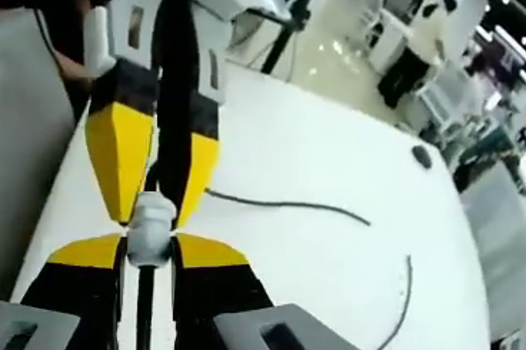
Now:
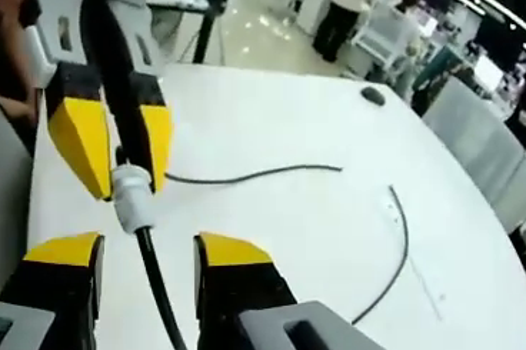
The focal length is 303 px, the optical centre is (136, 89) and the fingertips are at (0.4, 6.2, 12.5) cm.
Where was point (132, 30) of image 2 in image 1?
[207, 44]
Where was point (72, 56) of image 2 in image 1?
[136, 55]
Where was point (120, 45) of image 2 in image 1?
[191, 56]
